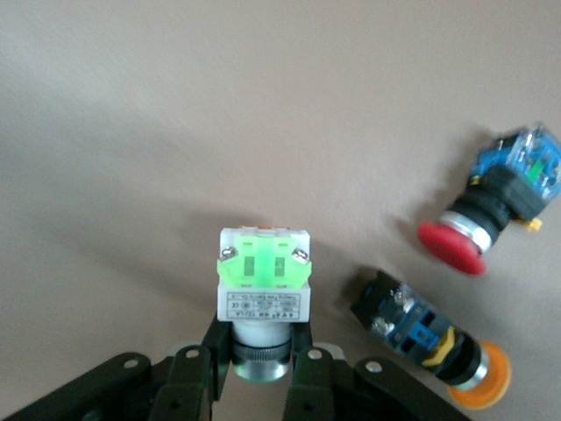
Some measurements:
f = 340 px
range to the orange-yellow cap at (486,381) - 17.5 cm
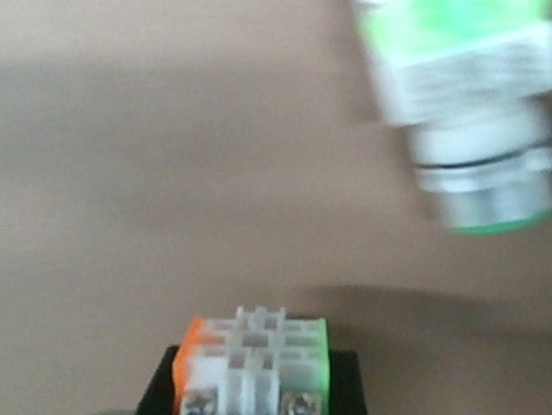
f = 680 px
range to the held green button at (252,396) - 12.0 cm
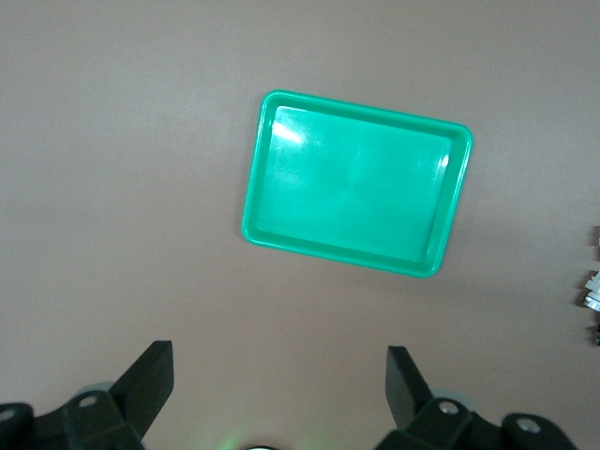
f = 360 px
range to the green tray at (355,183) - 60.6 cm
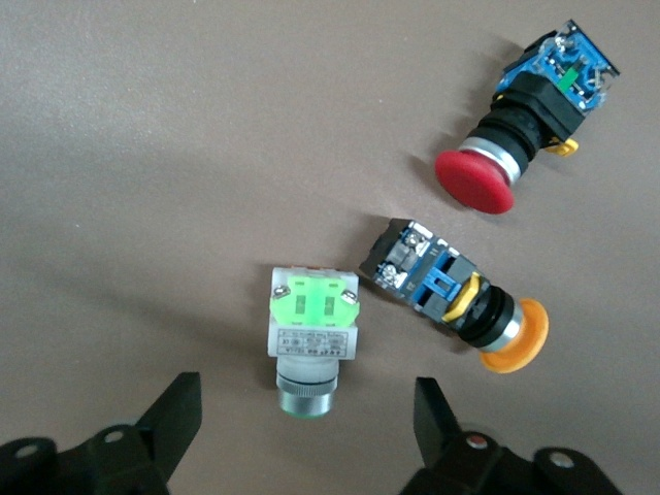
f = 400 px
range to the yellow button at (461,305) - 16.1 cm
